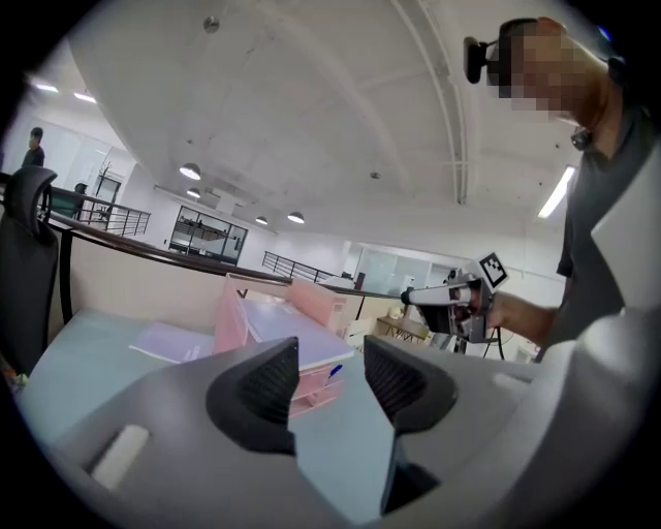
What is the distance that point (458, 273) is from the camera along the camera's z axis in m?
0.26

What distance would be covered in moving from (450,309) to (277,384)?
30.8 centimetres

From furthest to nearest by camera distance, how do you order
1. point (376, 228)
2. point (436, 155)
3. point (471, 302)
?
point (376, 228)
point (436, 155)
point (471, 302)

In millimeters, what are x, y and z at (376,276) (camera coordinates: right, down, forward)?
(1635, 512, 5642)

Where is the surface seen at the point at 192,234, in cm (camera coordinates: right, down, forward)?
(-566.5, -116.3, 496.4)

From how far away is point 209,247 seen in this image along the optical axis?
551.2 centimetres

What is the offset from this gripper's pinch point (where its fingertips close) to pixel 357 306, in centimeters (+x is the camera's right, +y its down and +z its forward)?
(23.0, 35.9, 131.1)

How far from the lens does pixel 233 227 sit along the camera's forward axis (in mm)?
5967

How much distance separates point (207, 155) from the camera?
328.4 centimetres

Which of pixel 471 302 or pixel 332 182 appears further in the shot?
pixel 332 182

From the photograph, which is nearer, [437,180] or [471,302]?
[471,302]

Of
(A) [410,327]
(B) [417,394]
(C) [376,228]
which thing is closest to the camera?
(B) [417,394]

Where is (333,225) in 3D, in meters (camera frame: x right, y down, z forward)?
(0.015, -1.219, 5.010)

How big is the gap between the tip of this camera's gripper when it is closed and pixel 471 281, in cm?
26.2

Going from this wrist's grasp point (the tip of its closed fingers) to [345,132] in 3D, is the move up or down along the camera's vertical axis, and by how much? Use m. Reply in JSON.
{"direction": "up", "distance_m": 2.553}

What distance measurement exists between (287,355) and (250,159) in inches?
203.46

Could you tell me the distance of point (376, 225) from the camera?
4.18 metres

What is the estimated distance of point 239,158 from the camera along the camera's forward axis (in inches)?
140.52

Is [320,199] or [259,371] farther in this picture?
[320,199]

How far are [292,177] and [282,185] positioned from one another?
2.336 ft

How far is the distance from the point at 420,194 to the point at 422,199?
164 mm

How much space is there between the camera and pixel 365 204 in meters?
4.43

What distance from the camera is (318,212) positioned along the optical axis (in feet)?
17.79

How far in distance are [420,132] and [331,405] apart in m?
3.37

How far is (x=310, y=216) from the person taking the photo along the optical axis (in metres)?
5.63

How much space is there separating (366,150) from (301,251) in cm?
412.2

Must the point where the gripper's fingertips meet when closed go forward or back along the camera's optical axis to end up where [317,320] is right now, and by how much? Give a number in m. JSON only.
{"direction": "forward", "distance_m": 0.317}
